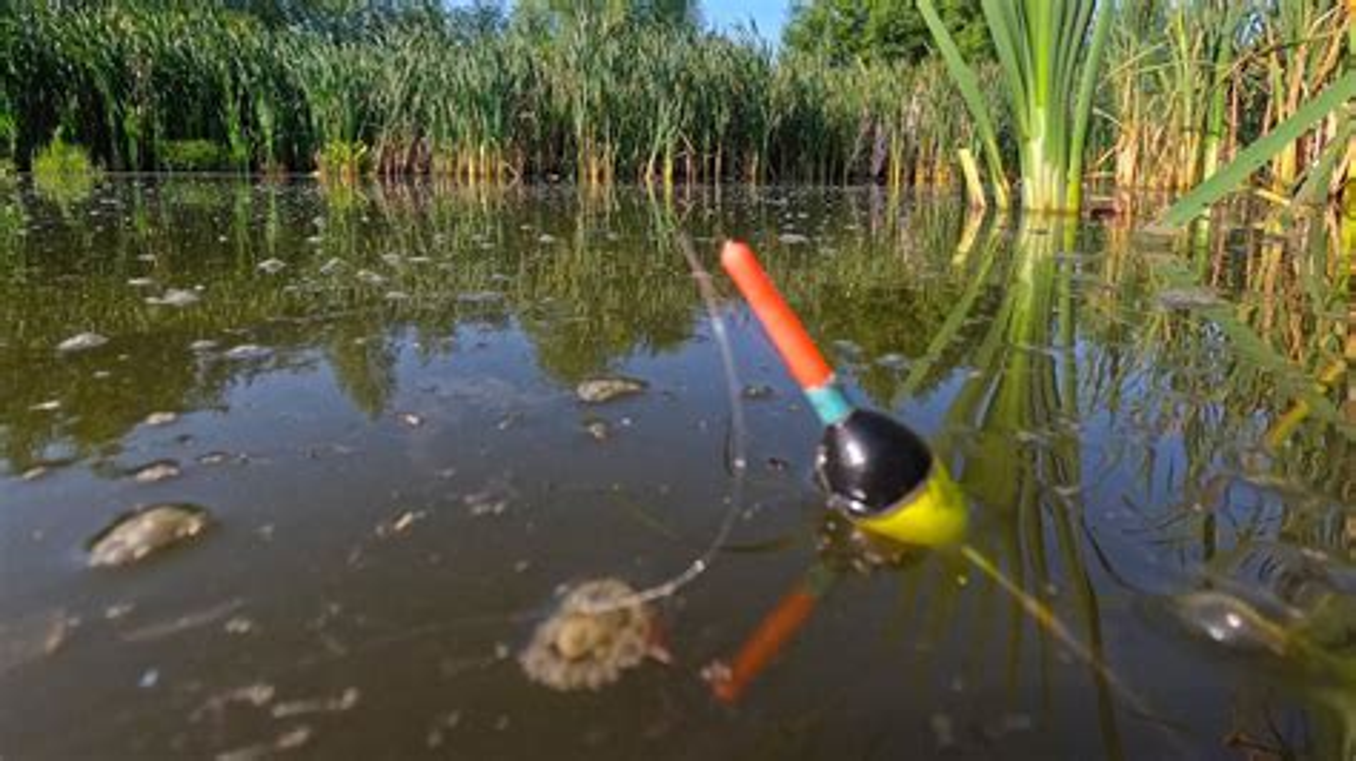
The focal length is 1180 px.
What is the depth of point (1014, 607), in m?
0.173
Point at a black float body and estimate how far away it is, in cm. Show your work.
Position in the image: (871, 462)
Edge pixels: (816, 464), (931, 459)
Size in pixels = √((931 − 816)² + (464 − 459)²) = 115 px
Real size ≈ 1.8 cm
Depth = focal length × real size ÷ size in pixels = 1180 × 1.8 ÷ 115 = 18.5 cm
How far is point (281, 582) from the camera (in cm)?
18.1
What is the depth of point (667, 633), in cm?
16.9
